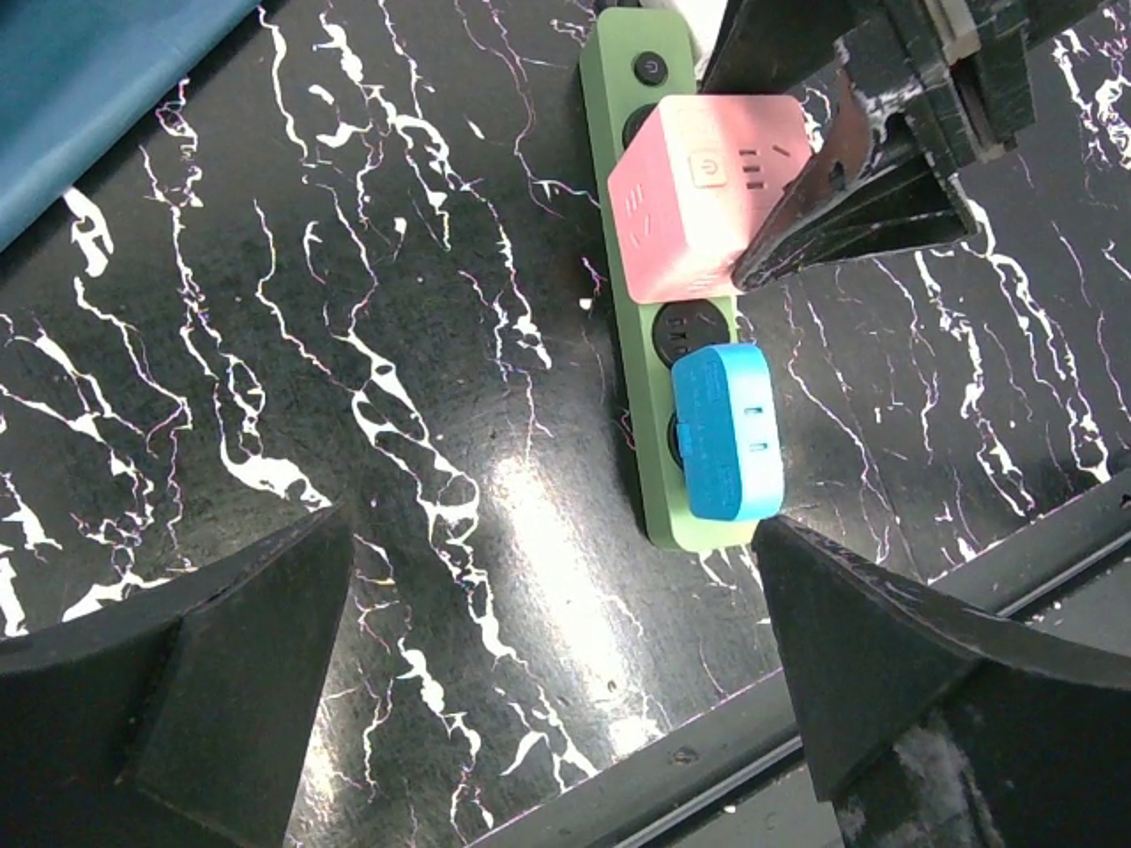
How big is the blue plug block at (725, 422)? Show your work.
True span ≈ 6.3 cm
Edge pixels: (715, 344), (739, 521)
Apparent span = sqrt((739 - 715)^2 + (521 - 344)^2) = 179 px
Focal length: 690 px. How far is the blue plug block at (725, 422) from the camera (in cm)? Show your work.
Distance from the camera = focal length * true span / apparent span = 690 * 6.3 / 179 = 24.3 cm
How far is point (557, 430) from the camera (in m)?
0.313
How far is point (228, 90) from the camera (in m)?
0.294
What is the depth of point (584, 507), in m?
0.312
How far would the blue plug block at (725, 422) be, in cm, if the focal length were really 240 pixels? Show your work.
Distance from the camera = focal length * true span / apparent span = 240 * 6.3 / 179 = 8.4 cm
